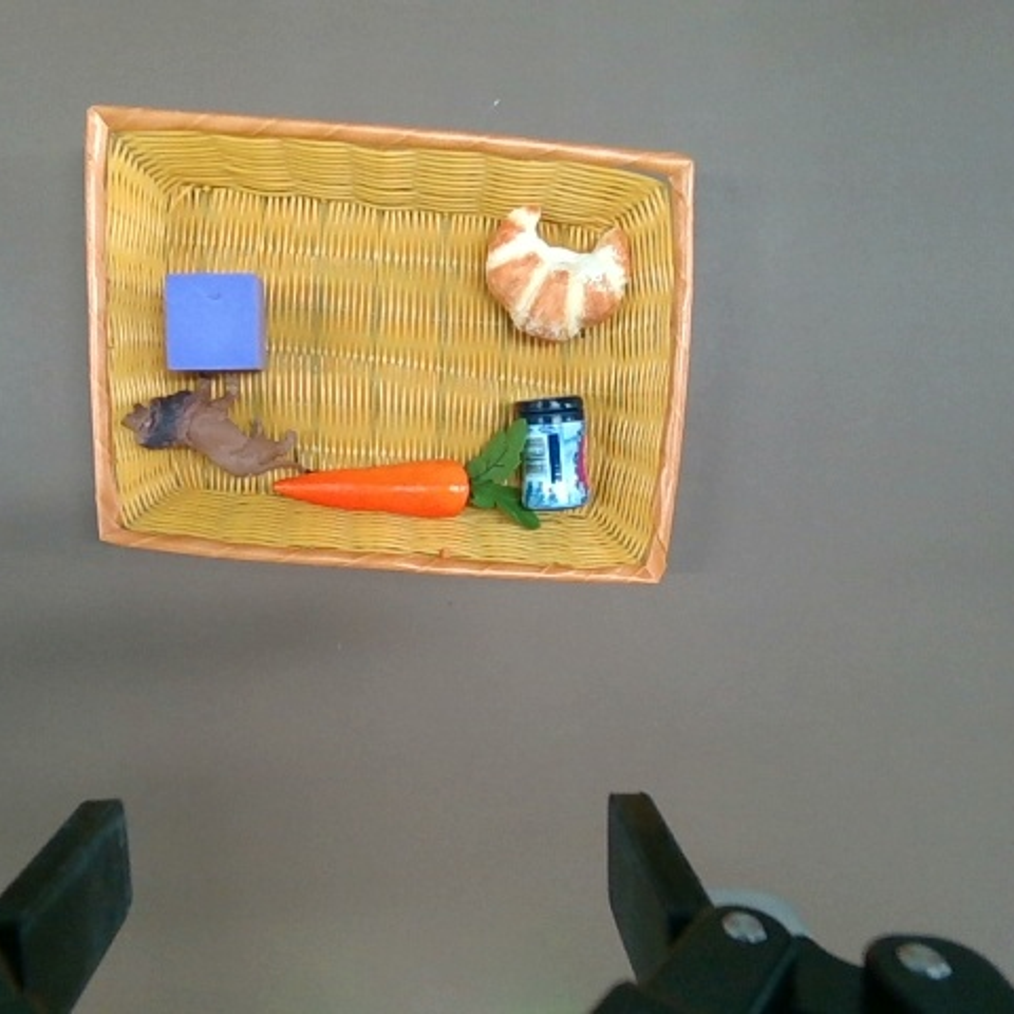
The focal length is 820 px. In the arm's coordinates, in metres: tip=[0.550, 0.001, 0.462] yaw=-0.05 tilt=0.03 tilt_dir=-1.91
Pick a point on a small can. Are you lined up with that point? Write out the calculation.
Small can: at (552, 453)
Going straight down, the gripper lands at: (408, 507)
Gap right in the picture ≈ 0.101 m
Gap up in the picture ≈ 0.039 m
Picture right, in the arm's axes = (cos(yaw), sin(yaw)) = (cos(-0.05), sin(-0.05)) = (0.999, -0.050)
Picture up, in the arm's axes = (-sin(yaw), cos(yaw)) = (0.050, 0.999)
Move = gap right × picture right + gap up × picture up = 0.101 × (0.999, -0.050) + 0.039 × (0.050, 0.999) = (0.103, 0.034) m
Target = tip + move = (0.550, 0.001) + (0.103, 0.034) = (0.653, 0.035) m
Length of the move = √(0.103² + 0.034²) = 0.108 m
Lined up (within 0.02 m)? 0.108 ≥ 0.02, so no
